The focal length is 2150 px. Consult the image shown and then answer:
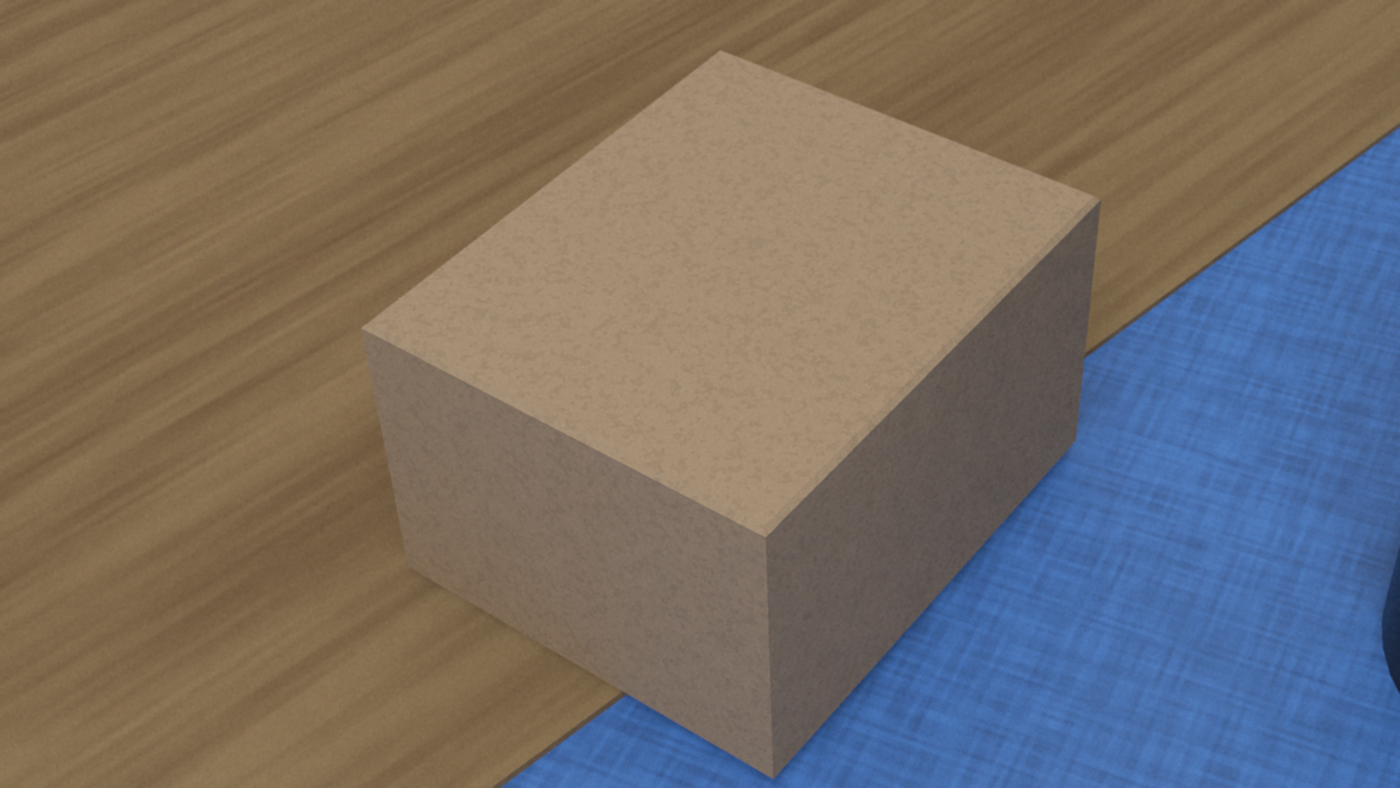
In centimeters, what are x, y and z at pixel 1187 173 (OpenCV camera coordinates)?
(8.6, -3.9, 38.1)

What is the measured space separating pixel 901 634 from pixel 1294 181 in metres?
0.13

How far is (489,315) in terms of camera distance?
0.938ft

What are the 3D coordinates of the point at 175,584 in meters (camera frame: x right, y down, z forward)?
(-0.078, 0.028, 0.318)

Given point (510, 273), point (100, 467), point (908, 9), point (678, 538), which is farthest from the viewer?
point (908, 9)

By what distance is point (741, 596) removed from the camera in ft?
0.87

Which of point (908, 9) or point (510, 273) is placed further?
point (908, 9)

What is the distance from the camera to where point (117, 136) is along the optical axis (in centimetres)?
40.4

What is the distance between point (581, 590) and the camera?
29.0 cm

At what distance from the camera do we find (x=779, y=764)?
28.6 centimetres

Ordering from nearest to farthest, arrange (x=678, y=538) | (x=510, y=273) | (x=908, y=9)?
(x=678, y=538), (x=510, y=273), (x=908, y=9)

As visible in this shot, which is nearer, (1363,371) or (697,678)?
(697,678)

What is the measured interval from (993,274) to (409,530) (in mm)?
92

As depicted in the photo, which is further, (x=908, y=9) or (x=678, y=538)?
(x=908, y=9)

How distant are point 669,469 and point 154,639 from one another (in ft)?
0.30

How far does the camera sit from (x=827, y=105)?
0.32m

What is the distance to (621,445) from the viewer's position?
0.27 meters

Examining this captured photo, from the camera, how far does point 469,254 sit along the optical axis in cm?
29.6

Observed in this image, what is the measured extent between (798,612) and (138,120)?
197 millimetres

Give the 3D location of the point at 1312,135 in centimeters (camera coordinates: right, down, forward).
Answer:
(11.1, -4.7, 38.8)

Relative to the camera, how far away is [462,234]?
37.7 centimetres

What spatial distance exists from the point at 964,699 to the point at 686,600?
48 mm

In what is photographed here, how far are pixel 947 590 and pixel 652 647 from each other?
5.0 centimetres
